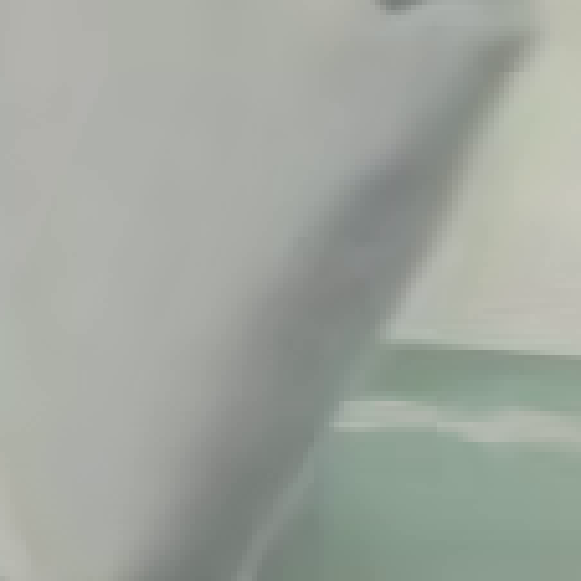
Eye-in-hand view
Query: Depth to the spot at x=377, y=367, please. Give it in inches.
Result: 11.9 inches from the camera.
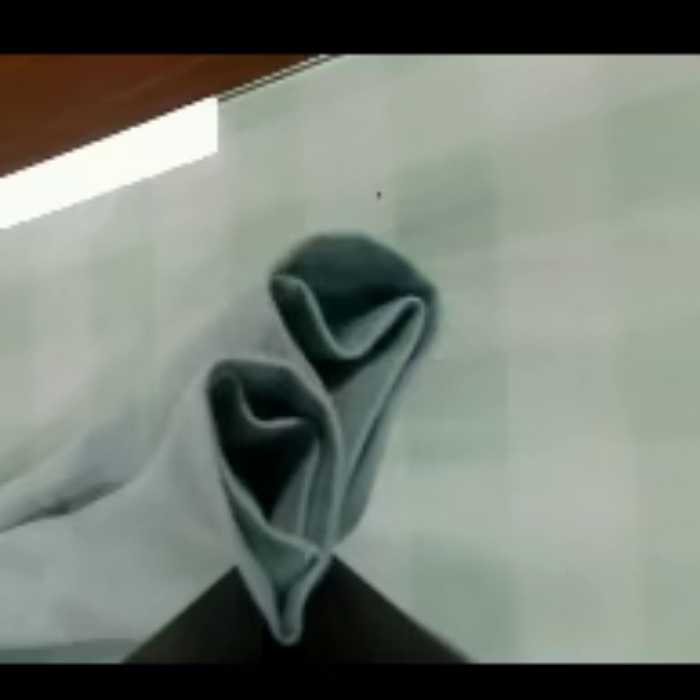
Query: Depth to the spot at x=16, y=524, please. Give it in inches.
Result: 14.6 inches from the camera.
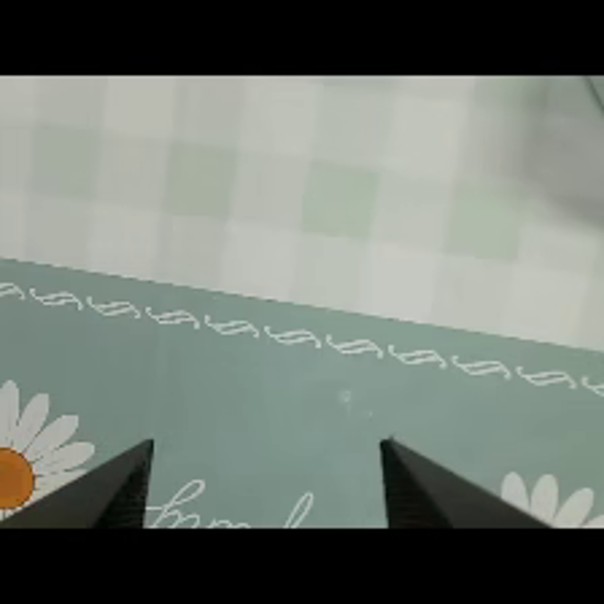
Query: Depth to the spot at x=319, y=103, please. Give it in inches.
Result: 13.4 inches from the camera.
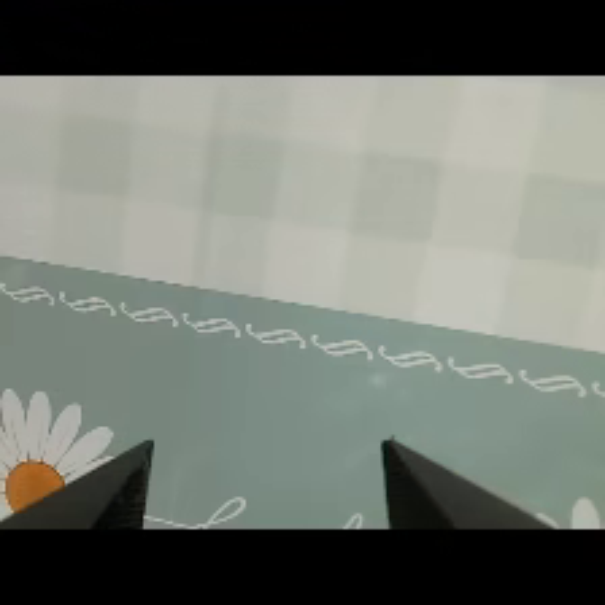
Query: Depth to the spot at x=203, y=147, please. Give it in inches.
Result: 12.7 inches from the camera.
